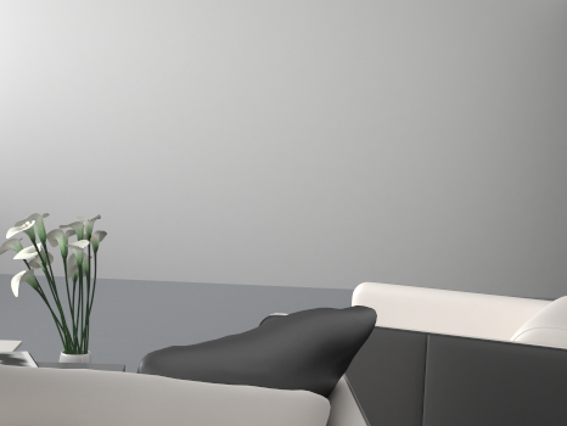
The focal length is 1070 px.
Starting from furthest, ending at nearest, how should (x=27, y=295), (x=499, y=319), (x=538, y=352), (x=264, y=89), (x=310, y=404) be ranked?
(x=264, y=89) → (x=27, y=295) → (x=499, y=319) → (x=538, y=352) → (x=310, y=404)

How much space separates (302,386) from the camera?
1.92m

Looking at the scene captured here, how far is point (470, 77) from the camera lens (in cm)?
772

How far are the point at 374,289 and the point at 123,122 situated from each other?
458 centimetres

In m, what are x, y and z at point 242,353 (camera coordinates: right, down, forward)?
(-0.06, 0.23, 1.80)

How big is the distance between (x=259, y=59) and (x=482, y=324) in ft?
15.3

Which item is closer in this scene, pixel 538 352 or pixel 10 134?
pixel 538 352

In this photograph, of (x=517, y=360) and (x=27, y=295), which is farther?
(x=27, y=295)

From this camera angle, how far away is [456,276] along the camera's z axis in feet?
25.7

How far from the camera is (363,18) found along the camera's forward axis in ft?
25.2

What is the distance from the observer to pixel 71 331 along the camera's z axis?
5.86 m

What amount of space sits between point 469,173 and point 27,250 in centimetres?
452

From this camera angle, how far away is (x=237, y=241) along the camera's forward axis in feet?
25.6

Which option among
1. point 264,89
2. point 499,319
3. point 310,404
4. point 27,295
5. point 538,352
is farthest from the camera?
point 264,89

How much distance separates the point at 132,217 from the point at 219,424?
248 inches

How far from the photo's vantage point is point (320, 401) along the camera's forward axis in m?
1.57

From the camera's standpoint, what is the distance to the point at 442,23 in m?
7.69

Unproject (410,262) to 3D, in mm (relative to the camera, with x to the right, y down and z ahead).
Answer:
(929, 357, 7828)

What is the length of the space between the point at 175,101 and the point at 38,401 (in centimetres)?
630

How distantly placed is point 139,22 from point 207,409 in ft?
21.0

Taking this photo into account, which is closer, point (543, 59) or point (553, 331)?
point (553, 331)

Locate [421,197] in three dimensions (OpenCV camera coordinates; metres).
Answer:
(1.01, -0.11, 7.79)

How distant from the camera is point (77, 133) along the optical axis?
25.3ft
